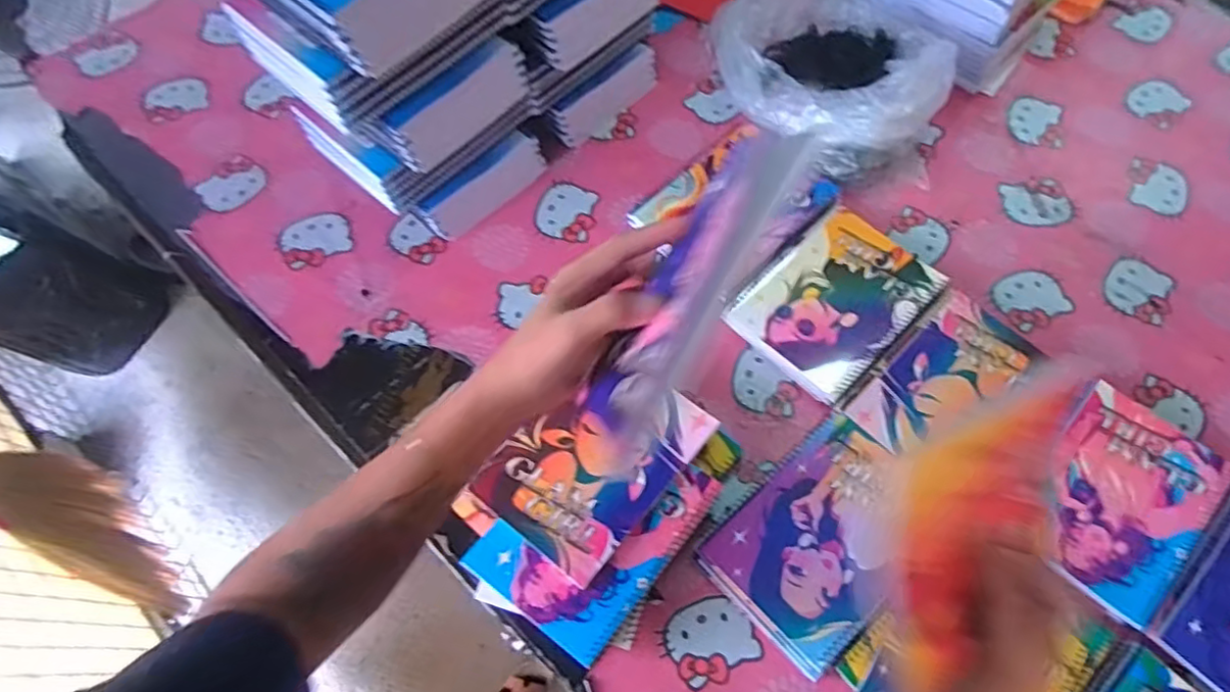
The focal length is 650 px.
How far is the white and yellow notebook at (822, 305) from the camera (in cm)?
69.9
